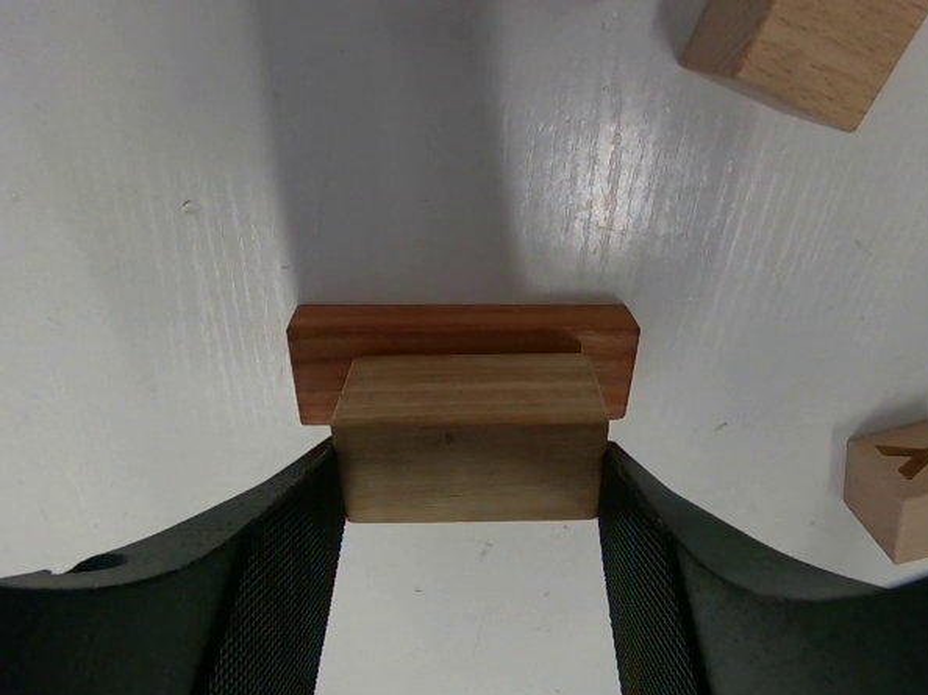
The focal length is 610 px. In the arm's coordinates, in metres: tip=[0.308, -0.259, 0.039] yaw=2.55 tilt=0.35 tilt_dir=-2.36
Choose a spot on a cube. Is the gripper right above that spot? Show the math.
Cube: at (922, 491)
Where the gripper would land: (473, 451)
Offset right in the image ≈ 0.133 m
Offset up in the image ≈ -0.028 m
Image right, in the arm's axes = (cos(yaw), sin(yaw)) = (cos(2.55), sin(2.55)) = (-0.830, 0.558)
Image up, in the arm's axes = (-sin(yaw), cos(yaw)) = (-0.558, -0.830)
Move = offset right × image right + offset up × image up = 0.133 × (-0.830, 0.558) + (-0.028) × (-0.558, -0.830) = (-0.095, 0.097) m
Goal = tip + move = (0.308, -0.259) + (-0.095, 0.097) = (0.213, -0.162) m
Length of the move = √((-0.095)² + 0.097²) = 0.136 m
Lined up (within 0.02 m)? 0.136 ≥ 0.02, so no
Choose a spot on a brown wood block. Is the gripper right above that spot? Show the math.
Brown wood block: at (494, 436)
Where the gripper would land: (473, 451)
Offset right in the image ≈ 0.005 m
Offset up in the image ≈ 0.014 m
Image right, in the arm's axes = (cos(yaw), sin(yaw)) = (cos(2.55), sin(2.55)) = (-0.830, 0.558)
Image up, in the arm's axes = (-sin(yaw), cos(yaw)) = (-0.558, -0.830)
Move = offset right × image right + offset up × image up = 0.005 × (-0.830, 0.558) + 0.014 × (-0.558, -0.830) = (-0.012, -0.009) m
Goal = tip + move = (0.308, -0.259) + (-0.012, -0.009) = (0.296, -0.268) m
Length of the move = √((-0.012)² + (-0.009)²) = 0.015 m
Lined up (within 0.02 m)? 0.015 < 0.02, so yes
